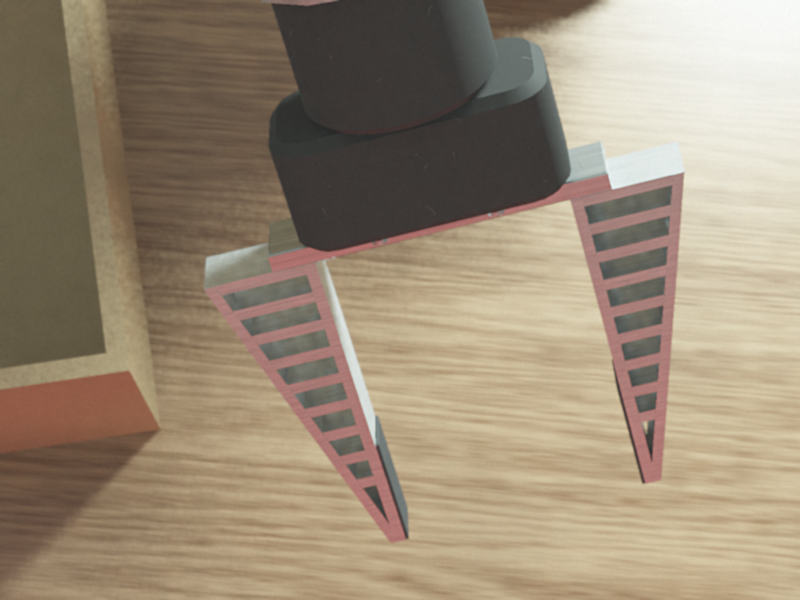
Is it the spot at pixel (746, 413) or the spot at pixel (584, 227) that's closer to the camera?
The spot at pixel (584, 227).
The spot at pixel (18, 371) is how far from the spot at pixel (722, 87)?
337 millimetres.
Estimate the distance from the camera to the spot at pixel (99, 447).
1098 millimetres.
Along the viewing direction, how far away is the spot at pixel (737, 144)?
1126 millimetres.
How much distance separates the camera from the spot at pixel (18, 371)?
983 millimetres.
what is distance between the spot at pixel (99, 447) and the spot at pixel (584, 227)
393 millimetres.
